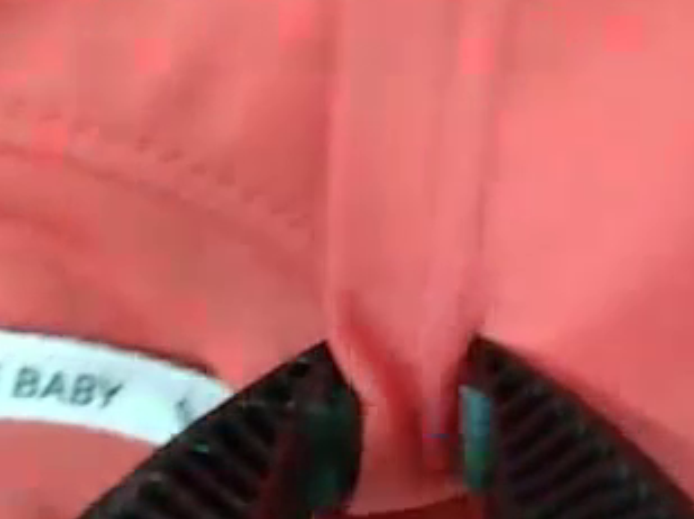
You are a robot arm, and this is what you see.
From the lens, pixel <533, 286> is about 0.117 metres away.
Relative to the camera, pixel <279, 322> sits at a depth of 0.125 metres.
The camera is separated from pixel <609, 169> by 0.111 metres.
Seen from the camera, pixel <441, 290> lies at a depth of 0.118 metres.
